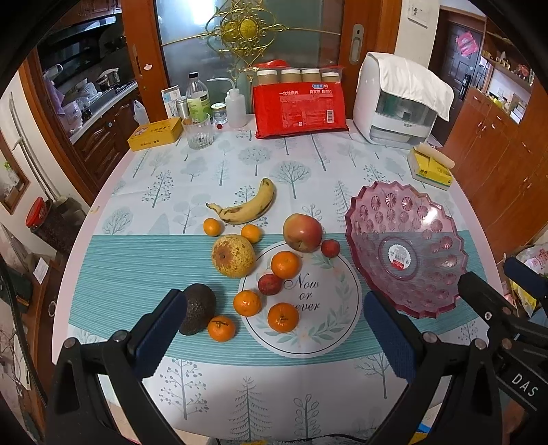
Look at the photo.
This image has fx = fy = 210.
Query: Teleop here, how wide is the red apple so I can set the jaws?
Result: 2.6 inches
Query: What's the grasp width for the yellow pear?
Result: 2.7 inches
Query: which is deeper the banana or the red package
Result: the red package
Query: How long would a straight line from the round placemat seen at (x=308, y=308) to the dark avocado seen at (x=198, y=308) be?
Result: 6.6 inches
